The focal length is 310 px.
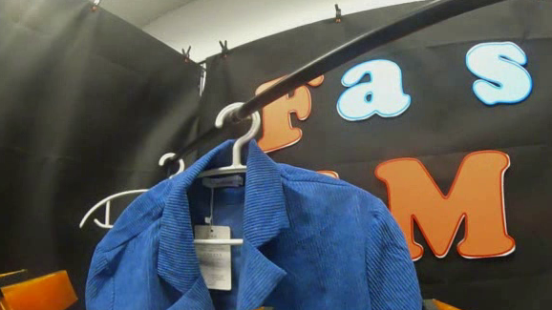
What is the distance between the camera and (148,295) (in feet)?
1.073

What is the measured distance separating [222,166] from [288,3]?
1.703 meters

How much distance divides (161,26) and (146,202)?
7.691 feet

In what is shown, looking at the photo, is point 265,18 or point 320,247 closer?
point 320,247

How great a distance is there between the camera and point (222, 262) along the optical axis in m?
0.381

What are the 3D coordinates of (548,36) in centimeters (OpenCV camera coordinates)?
(85.2, -48.4, 63.6)

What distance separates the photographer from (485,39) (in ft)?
2.524

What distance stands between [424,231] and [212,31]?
1.808 metres

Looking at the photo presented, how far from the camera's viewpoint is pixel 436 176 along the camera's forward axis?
767mm

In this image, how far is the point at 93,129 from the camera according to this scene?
922 millimetres

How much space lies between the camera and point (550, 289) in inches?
19.21

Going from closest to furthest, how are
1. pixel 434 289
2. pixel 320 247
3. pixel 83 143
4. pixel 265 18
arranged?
pixel 320 247 → pixel 434 289 → pixel 83 143 → pixel 265 18

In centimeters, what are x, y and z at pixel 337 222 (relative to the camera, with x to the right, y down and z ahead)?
(7.0, 9.0, 34.4)

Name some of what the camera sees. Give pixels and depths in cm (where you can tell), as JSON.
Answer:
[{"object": "empty white hanger", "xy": [121, 203]}, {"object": "blue corduroy jacket", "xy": [312, 284], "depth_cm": 31.9}, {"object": "black rail", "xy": [456, 8], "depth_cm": 16.8}]

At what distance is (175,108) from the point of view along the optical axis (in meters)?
1.263

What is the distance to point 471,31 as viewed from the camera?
0.804 meters

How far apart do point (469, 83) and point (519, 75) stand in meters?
0.170

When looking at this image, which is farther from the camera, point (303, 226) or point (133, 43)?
point (133, 43)
